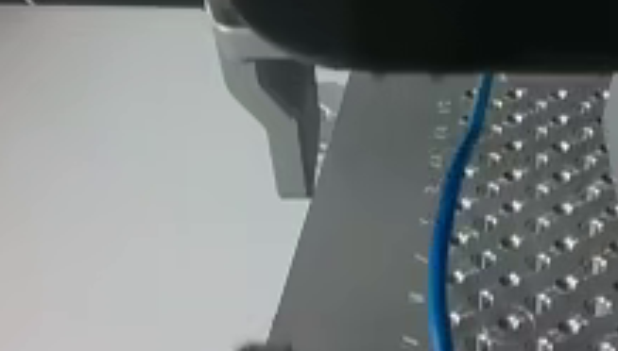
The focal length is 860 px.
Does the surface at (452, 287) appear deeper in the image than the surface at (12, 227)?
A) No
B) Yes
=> A
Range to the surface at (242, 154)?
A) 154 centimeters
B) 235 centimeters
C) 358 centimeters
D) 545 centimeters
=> A
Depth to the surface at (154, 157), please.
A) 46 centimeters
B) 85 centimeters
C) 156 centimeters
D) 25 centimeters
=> C
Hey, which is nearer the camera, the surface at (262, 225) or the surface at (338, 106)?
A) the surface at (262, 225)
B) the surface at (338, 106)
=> B
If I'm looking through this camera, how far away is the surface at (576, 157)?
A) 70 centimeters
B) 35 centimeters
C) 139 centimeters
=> B
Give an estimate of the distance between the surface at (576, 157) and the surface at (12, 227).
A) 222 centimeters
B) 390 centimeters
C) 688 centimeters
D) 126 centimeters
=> D
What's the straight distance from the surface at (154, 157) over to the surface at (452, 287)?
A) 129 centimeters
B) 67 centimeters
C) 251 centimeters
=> A
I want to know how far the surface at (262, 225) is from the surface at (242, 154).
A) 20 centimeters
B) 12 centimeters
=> A
